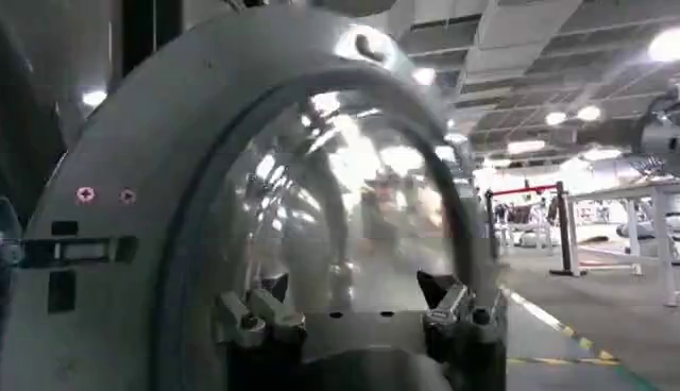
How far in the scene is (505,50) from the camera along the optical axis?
5.168m

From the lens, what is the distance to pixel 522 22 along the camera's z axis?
4549mm

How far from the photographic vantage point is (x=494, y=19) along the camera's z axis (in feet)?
14.910

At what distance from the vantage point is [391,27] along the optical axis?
5113 millimetres
